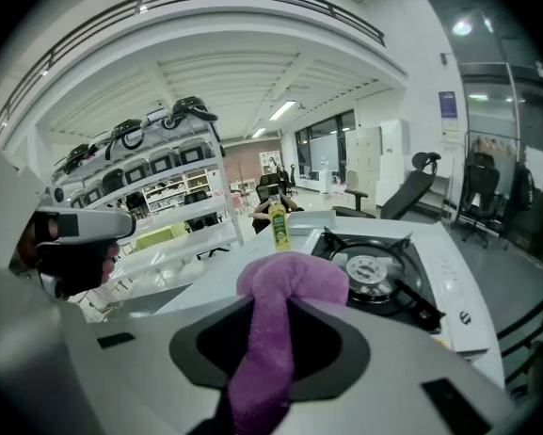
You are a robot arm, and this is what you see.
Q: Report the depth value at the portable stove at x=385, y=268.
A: 18.8 cm
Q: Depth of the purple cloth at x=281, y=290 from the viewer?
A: 9.4 cm
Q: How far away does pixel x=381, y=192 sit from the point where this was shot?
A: 237.5 cm
